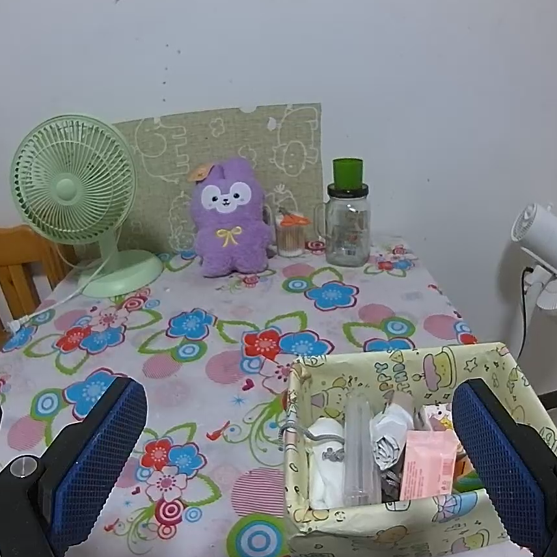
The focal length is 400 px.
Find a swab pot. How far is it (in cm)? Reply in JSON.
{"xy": [290, 234], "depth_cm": 75.7}
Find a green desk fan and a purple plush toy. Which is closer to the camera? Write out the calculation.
Green desk fan: pixel (77, 200), depth ≈ 54.8 cm
Purple plush toy: pixel (231, 218), depth ≈ 69.9 cm
Depths: 54.8 < 69.9
Closer: green desk fan
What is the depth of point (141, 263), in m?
0.74
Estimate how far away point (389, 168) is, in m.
0.80
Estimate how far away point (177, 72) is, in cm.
68.5
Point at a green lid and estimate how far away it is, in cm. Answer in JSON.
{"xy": [348, 174], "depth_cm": 66.4}
